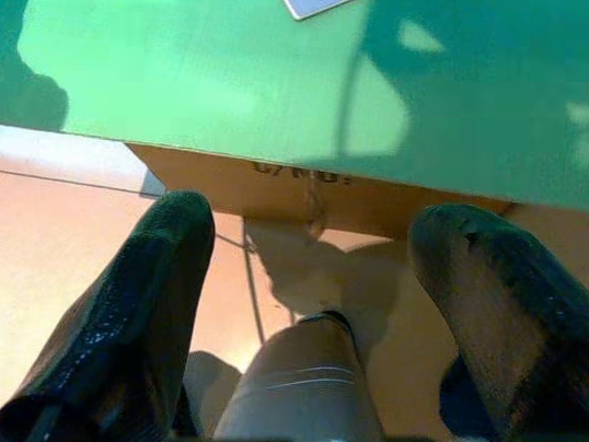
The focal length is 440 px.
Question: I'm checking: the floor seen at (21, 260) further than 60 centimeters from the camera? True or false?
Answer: true

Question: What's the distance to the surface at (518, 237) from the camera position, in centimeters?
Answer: About 7.5 centimeters.

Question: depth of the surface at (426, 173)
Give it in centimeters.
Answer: Looks like 20.9 centimeters.

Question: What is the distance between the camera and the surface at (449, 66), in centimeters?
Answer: The camera is 22.1 centimeters from the surface at (449, 66).

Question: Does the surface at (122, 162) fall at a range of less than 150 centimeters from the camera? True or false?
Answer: true

